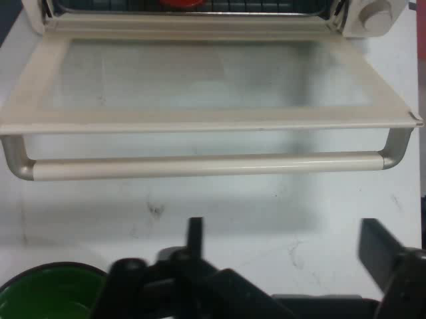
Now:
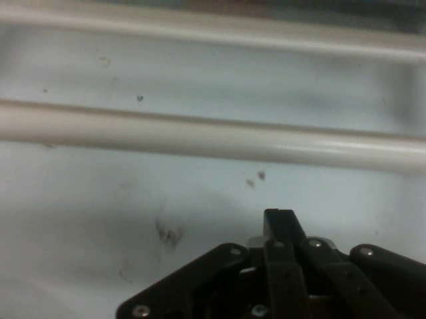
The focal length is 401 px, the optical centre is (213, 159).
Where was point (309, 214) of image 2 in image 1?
[236, 189]
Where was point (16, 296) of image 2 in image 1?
[76, 251]
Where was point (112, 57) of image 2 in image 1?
[106, 97]
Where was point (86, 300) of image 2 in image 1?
[115, 250]
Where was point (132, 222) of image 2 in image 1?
[134, 205]
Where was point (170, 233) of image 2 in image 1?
[156, 209]
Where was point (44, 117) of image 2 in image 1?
[90, 166]
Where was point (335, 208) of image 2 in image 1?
[251, 184]
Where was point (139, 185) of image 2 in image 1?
[135, 182]
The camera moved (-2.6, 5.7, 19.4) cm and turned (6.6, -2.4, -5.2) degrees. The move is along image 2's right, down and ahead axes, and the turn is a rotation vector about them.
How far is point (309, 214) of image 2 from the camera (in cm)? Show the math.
Match in image 1: (236, 189)
Lens distortion: small
Corrected for the turn = (236, 189) rotated by (-6.6, 2.4, 5.2) degrees = (248, 239)
Disparity in x = 248 - 309 = -61 px
Pixels from centre = 248 - 213 = 35 px
Depth = (focal length × move right - pixels from centre × move ahead) / disparity = (401 × (-2.6) - 35 × 19.4) / (-61) = (-1042.6 - 679) / (-61) = -1721.6 / (-61) = 28.2 cm
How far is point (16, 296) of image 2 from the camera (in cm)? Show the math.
Match in image 1: (76, 251)
Lens distortion: small
Corrected for the turn = (76, 251) rotated by (-6.6, 2.4, 5.2) degrees = (80, 287)
Disparity in x = 80 - 16 = 64 px
Pixels from centre = 80 - 213 = -133 px
Depth = (focal length × move right - pixels from centre × move ahead) / disparity = (401 × (-2.6) - (-133) × 19.4) / 64 = (-1042.6 - (-2580.2)) / 64 = 1537.6 / 64 = 24.0 cm
